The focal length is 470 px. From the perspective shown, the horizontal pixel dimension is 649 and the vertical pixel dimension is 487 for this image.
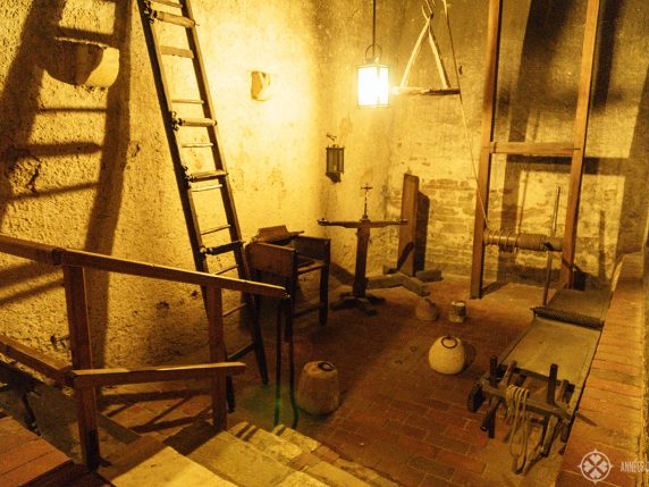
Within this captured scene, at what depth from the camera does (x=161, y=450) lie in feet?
8.35

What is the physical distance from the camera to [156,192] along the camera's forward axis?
443cm

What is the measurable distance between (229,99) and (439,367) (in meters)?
3.64

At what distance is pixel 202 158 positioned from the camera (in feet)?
16.0

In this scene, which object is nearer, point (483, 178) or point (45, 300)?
point (45, 300)

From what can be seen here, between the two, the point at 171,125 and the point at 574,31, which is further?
the point at 574,31

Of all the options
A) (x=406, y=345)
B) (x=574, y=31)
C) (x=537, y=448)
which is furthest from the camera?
(x=574, y=31)

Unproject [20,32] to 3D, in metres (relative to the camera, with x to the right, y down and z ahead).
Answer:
(-2.15, -1.50, 3.34)

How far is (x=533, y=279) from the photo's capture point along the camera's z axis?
7697 mm

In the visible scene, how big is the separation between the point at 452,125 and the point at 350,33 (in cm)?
228

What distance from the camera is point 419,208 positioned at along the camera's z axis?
27.5 ft

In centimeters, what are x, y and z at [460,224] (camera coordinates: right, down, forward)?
(235, -33, 808)

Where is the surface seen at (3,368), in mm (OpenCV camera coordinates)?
(-1808, 704, 2656)

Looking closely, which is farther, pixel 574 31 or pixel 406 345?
pixel 574 31

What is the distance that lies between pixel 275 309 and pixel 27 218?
331cm

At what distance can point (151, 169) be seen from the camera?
4.37 meters

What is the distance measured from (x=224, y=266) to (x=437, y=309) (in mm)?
2970

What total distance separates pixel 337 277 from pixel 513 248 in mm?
2737

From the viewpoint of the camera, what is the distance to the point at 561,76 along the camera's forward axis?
7.04 meters

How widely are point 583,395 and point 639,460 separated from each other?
0.65 metres

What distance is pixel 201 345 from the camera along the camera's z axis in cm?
504

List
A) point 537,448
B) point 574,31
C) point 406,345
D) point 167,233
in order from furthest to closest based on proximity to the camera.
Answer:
1. point 574,31
2. point 406,345
3. point 167,233
4. point 537,448

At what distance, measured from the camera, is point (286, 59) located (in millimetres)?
5919
